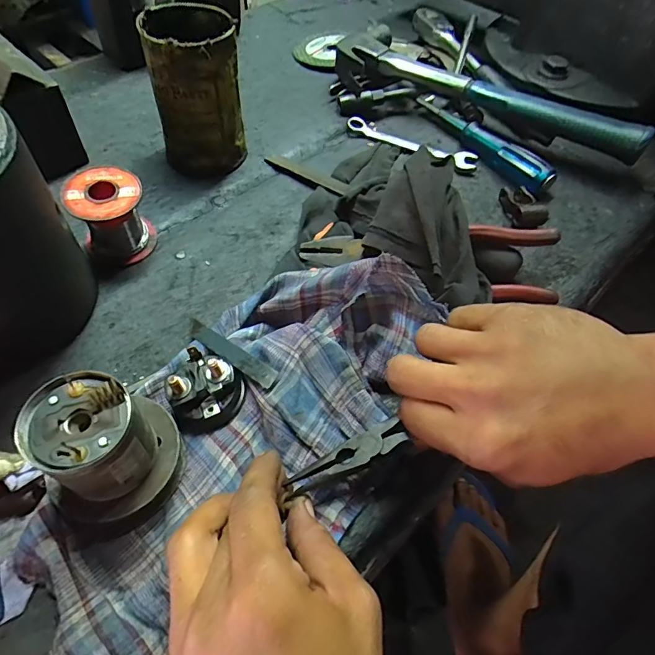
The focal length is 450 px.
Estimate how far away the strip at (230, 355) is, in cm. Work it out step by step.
Edge pixels: (191, 324), (275, 383)
Real size parallel to the image plane ≈ 7.0 cm
Apparent size = √((275 − 191)² + (383 − 324)²) = 103 px
Depth = focal length × real size / apparent size = 450 × 7.0 / 103 = 30.6 cm
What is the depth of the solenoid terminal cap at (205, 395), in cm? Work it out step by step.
Edge pixels: (194, 345), (194, 434)
Real size parallel to the image plane ≈ 5.6 cm
Apparent size = 434 − 345 = 89 px
Depth = focal length × real size / apparent size = 450 × 5.6 / 89 = 28.3 cm
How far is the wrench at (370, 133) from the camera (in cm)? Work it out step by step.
Edge pixels: (346, 125), (476, 166)
Real size parallel to the image plane ≈ 14.1 cm
Apparent size = √((476 − 346)² + (166 − 125)²) = 136 px
Depth = focal length × real size / apparent size = 450 × 14.1 / 136 = 46.7 cm
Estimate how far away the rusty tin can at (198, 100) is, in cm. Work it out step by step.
Edge pixels: (178, 2), (218, 176)
Real size parallel to the image plane ≈ 15.7 cm
Apparent size = √((218 − 178)² + (176 − 2)²) = 179 px
Depth = focal length × real size / apparent size = 450 × 15.7 / 179 = 39.5 cm
